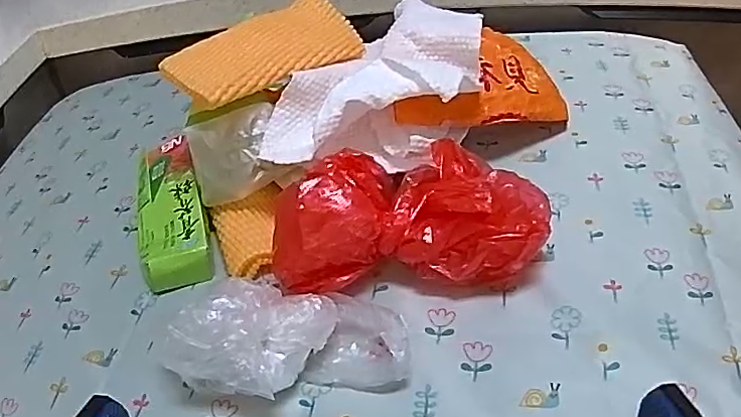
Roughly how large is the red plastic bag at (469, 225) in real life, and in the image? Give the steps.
True size ≈ 8.1 cm
Opposite edges: (399, 188), (532, 259)
Size in the image = sqrt((532 - 399)^2 + (259 - 188)^2) = 151 px
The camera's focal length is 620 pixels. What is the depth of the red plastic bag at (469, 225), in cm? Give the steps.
Distance = focal length * true size / size in the image = 620 * 8.1 / 151 = 33.3 cm
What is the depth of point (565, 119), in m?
0.447
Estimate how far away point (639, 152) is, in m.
0.420
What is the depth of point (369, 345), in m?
0.310
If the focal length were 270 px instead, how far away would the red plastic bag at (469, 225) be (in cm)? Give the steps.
Distance = focal length * true size / size in the image = 270 * 8.1 / 151 = 14.5 cm
